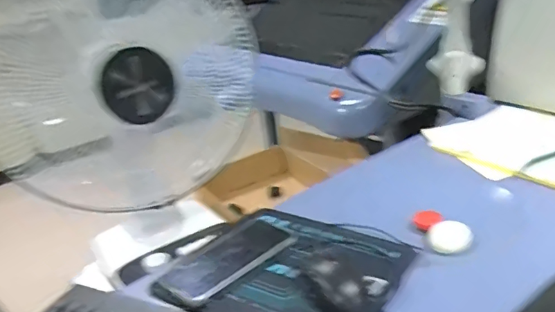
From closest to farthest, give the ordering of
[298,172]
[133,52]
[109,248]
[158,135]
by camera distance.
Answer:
[133,52]
[158,135]
[109,248]
[298,172]

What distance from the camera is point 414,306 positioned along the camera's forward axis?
51.2cm

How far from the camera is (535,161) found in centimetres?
73.4

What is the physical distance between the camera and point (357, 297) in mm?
516

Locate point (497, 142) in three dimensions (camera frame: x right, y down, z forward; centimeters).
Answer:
(36.7, -2.4, 81.2)

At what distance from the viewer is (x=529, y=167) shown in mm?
716

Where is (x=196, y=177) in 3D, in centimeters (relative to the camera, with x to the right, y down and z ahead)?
(-16.0, 4.4, 103.7)

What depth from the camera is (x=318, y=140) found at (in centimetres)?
143.0

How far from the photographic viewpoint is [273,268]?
59.3 centimetres

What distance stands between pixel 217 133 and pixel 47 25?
5.696 ft

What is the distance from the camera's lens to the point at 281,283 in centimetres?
57.2

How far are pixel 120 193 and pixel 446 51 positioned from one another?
2.254 feet

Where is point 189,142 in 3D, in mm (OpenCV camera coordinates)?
(-164, -25, 995)

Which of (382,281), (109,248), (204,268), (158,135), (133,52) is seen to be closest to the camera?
(382,281)

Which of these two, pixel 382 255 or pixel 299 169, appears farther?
pixel 299 169

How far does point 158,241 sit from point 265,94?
0.776 m

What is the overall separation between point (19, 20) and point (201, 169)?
5.949 ft

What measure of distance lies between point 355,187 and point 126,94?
1.345 ft

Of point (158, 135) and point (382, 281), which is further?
point (158, 135)

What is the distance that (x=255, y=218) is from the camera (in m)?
0.702

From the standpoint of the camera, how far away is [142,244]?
1.151 m

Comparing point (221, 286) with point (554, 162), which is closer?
point (221, 286)

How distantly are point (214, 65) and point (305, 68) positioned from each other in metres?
0.799
